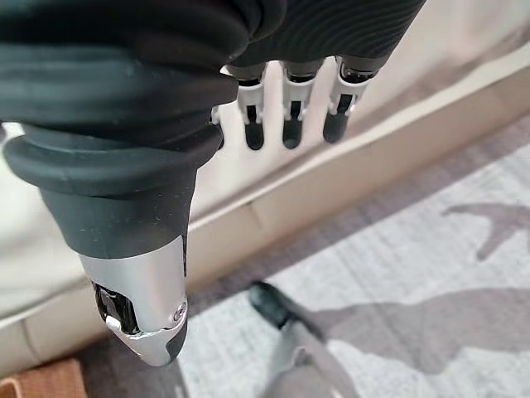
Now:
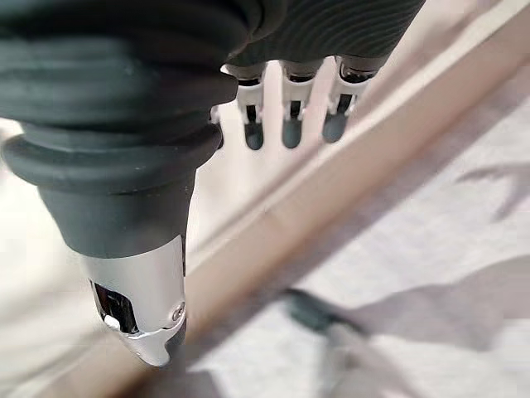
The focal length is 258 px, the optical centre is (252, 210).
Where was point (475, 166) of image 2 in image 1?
[456, 201]
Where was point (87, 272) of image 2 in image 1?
on the gripper
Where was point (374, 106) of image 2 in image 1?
[371, 126]
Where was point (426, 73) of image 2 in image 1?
[426, 105]
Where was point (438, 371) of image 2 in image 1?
[378, 382]
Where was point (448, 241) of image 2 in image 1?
[414, 266]
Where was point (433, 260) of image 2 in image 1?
[397, 281]
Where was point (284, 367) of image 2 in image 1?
[239, 353]
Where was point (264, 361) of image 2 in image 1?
[221, 344]
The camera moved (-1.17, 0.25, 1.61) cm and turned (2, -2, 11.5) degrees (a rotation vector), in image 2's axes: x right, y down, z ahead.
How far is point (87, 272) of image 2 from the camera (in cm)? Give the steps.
Same point in image 1: it moves with the camera, so can't triangulate
Depth ≈ 7.1 cm
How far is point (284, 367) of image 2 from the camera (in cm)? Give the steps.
Same point in image 1: (239, 353)
Lens distortion: small
With the camera's turn undone = (239, 353) rotated by (-2, 2, -11.5) degrees = (278, 364)
Parallax in x = 278 − 284 = -6 px, too small to triangulate
Depth ≈ 54.4 cm
